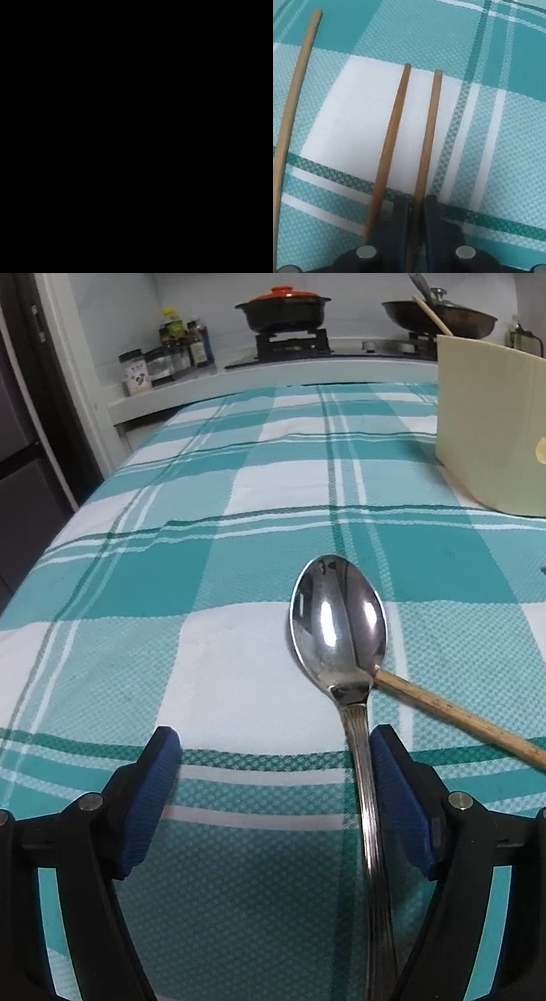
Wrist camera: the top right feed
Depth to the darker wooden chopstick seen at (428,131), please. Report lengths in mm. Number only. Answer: 137
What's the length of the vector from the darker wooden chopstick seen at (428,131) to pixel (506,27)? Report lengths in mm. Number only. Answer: 102
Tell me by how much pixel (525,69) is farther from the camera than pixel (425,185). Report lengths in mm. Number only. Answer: 23
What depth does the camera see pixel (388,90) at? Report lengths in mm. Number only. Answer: 147
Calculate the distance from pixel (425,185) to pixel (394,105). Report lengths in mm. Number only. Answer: 49
